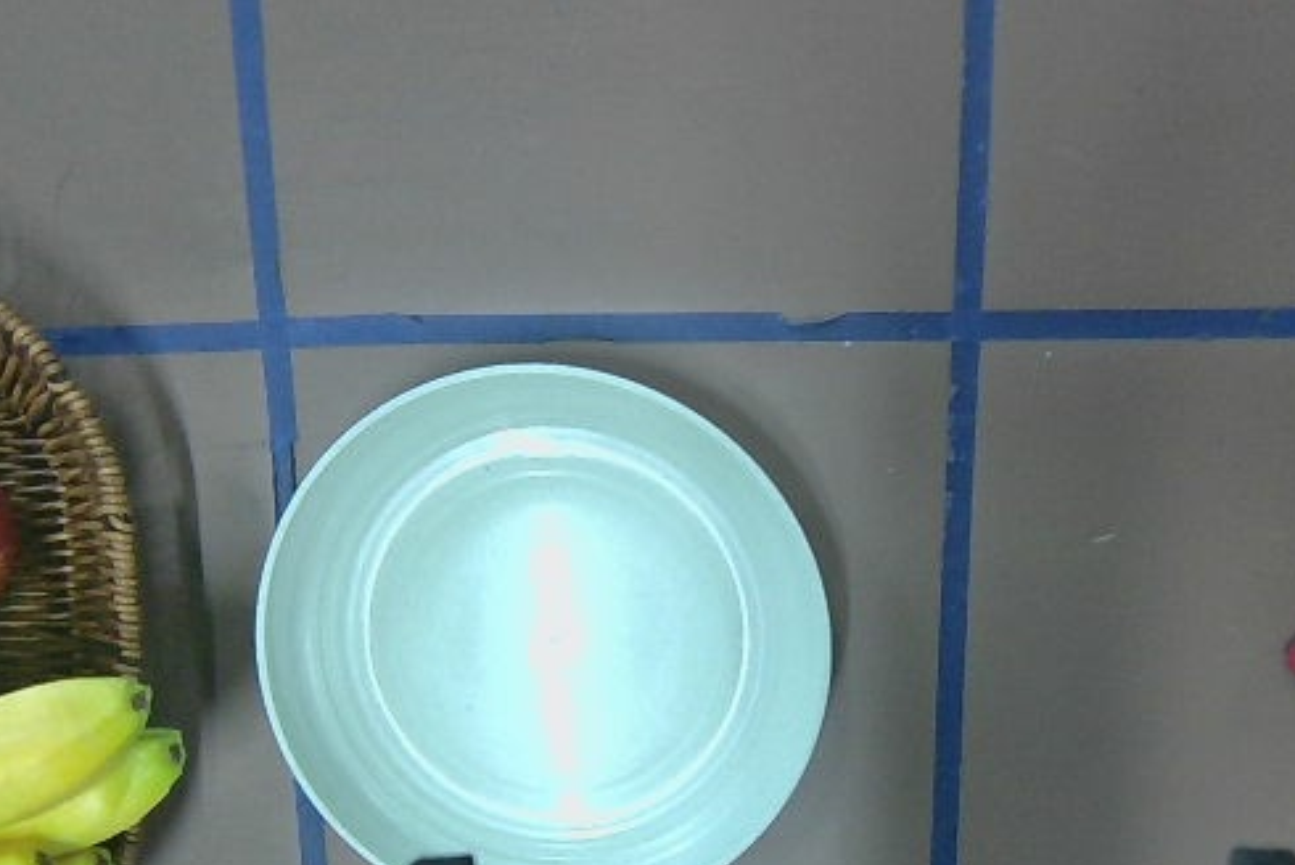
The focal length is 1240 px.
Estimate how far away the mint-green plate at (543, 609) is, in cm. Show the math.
True size ≈ 19.7 cm
Opposite edges: (275, 533), (809, 749)
Size in the image = √((809 − 275)² + (749 − 533)²) = 576 px
Distance from the camera = focal length × true size ÷ size in the image = 1240 × 19.7 ÷ 576 = 42.4 cm
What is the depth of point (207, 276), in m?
0.427
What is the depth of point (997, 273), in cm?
41.8
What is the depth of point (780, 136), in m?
0.410
